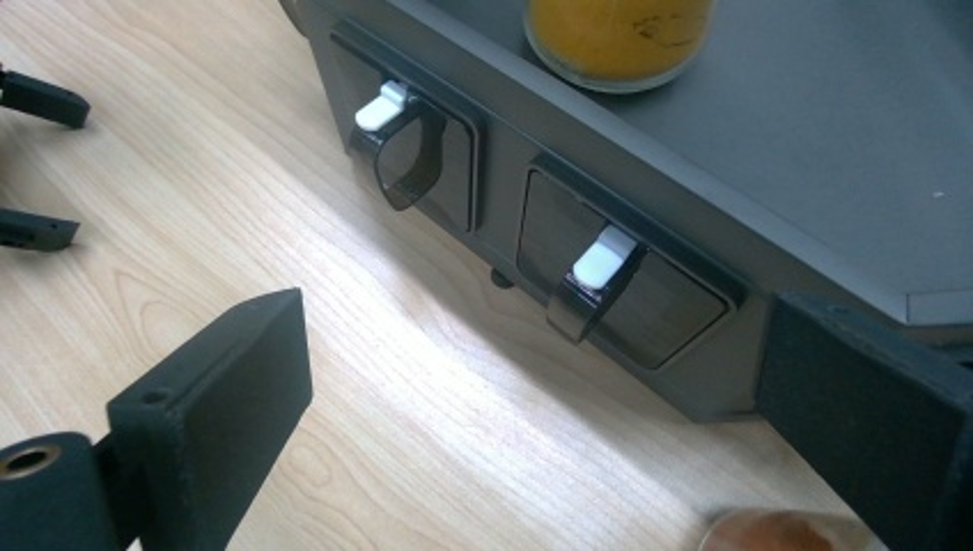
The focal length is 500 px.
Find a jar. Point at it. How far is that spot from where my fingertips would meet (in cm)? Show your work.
Where the fingertips would meet: pixel (524, 313), depth ~ 11.2 cm
Jar: pixel (616, 44), depth ~ 15.3 cm
Ahead = object depth - fingertip depth = 15.3 - 11.2 = 4.1 cm
Right of the fingertips ~ 3.2 cm
Down from the fingertips ~ -8.0 cm
Total distance = sqrt(ahead**2 + right**2 + down**2) = sqrt(4.1**2 + 3.2**2 + (-8.0)**2) = 9.5 cm
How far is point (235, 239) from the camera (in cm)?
28.0
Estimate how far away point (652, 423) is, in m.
0.24
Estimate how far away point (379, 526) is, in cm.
21.6
